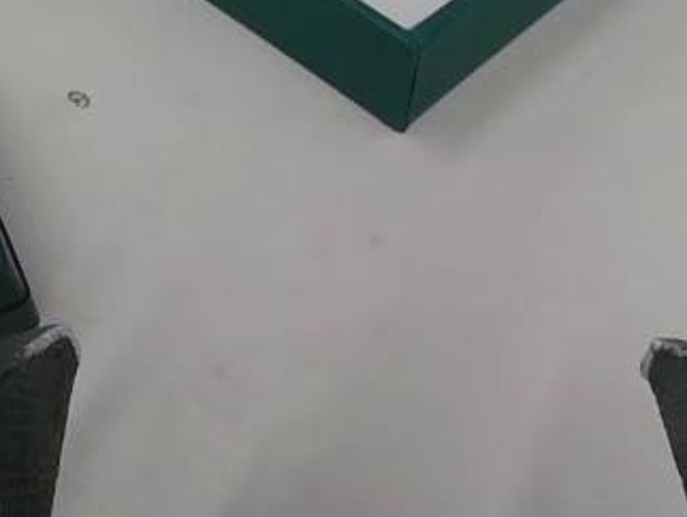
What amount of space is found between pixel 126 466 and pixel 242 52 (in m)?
0.097

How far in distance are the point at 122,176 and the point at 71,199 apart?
0.011m

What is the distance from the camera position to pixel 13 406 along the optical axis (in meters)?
0.080

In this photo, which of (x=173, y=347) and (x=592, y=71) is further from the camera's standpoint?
(x=592, y=71)

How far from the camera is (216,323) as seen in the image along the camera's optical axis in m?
0.146

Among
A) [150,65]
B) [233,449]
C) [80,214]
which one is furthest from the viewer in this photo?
[150,65]

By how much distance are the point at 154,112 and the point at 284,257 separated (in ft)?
0.150

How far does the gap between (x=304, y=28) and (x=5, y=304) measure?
0.084 meters

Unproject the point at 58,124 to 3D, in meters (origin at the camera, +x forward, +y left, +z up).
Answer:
(0.170, 0.059, 0.027)

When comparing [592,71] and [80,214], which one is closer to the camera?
[80,214]

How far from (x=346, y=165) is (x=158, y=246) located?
4.1 cm

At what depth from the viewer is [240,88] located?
0.179 metres

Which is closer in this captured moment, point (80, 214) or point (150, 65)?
point (80, 214)

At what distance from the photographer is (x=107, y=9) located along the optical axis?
19.1 centimetres

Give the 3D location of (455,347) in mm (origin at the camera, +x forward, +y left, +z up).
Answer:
(146, -19, -16)

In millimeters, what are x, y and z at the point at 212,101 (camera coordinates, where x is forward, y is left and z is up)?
(177, 28, 33)

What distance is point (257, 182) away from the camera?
16.5 cm

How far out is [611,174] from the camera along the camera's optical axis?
171mm

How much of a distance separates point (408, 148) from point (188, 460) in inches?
3.07

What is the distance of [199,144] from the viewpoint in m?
0.170

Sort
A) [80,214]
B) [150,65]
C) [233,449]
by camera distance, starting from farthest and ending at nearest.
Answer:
[150,65], [80,214], [233,449]

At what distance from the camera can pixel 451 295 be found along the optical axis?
152mm

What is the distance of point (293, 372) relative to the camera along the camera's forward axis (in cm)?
14.1
